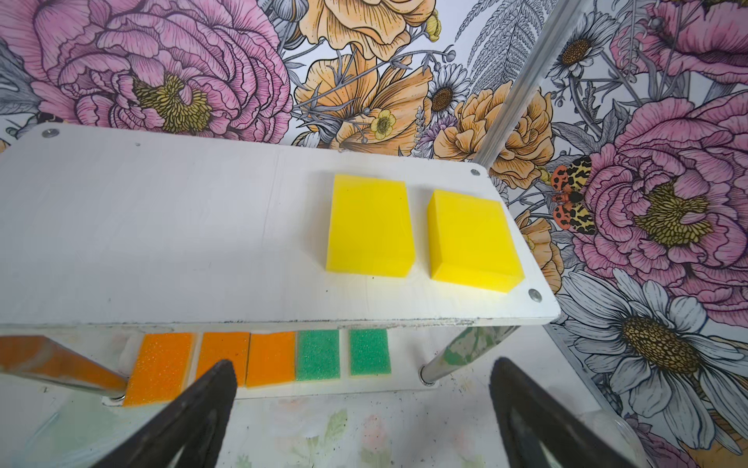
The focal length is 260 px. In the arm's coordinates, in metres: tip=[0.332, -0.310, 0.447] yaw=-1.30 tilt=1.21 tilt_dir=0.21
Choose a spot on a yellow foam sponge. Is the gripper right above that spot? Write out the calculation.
Yellow foam sponge: pixel (471, 246)
Spot straight below the gripper: (338, 420)
Offset right in the image: about 0.104 m
Offset up in the image: about 0.112 m
Image right, in the arm's axes = (cos(yaw), sin(yaw)) = (cos(-1.30), sin(-1.30)) = (0.267, -0.964)
Image up, in the arm's axes = (-sin(yaw), cos(yaw)) = (0.964, 0.267)
Move = offset right * image right + offset up * image up = 0.104 * (0.267, -0.964) + 0.112 * (0.964, 0.267) = (0.136, -0.070) m
New position = tip + move = (0.332, -0.310) + (0.136, -0.070) = (0.468, -0.380) m
Distance to move = sqrt(0.136^2 + (-0.070)^2) = 0.153 m
Lined up (within 0.02 m)? 0.153 >= 0.02, so no
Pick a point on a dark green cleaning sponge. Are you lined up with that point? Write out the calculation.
Dark green cleaning sponge: pixel (370, 346)
Spot straight below the gripper: (338, 420)
Offset right in the image: about 0.071 m
Offset up in the image: about 0.132 m
Image right, in the arm's axes = (cos(yaw), sin(yaw)) = (cos(-1.30), sin(-1.30)) = (0.267, -0.964)
Image up, in the arm's axes = (-sin(yaw), cos(yaw)) = (0.964, 0.267)
Move = offset right * image right + offset up * image up = 0.071 * (0.267, -0.964) + 0.132 * (0.964, 0.267) = (0.146, -0.033) m
New position = tip + move = (0.332, -0.310) + (0.146, -0.033) = (0.478, -0.343) m
Distance to move = sqrt(0.146^2 + (-0.033)^2) = 0.150 m
Lined up (within 0.02 m)? 0.150 >= 0.02, so no
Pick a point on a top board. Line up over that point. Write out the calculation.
Top board: pixel (154, 228)
Spot straight below the gripper: (338, 420)
Offset right in the image: about -0.160 m
Offset up in the image: about 0.120 m
Image right, in the arm's axes = (cos(yaw), sin(yaw)) = (cos(-1.30), sin(-1.30)) = (0.267, -0.964)
Image up, in the arm's axes = (-sin(yaw), cos(yaw)) = (0.964, 0.267)
Move = offset right * image right + offset up * image up = -0.160 * (0.267, -0.964) + 0.120 * (0.964, 0.267) = (0.073, 0.186) m
New position = tip + move = (0.332, -0.310) + (0.073, 0.186) = (0.405, -0.124) m
Distance to move = sqrt(0.073^2 + 0.186^2) = 0.200 m
Lined up to begin with (within 0.02 m)? 0.200 >= 0.02, so no
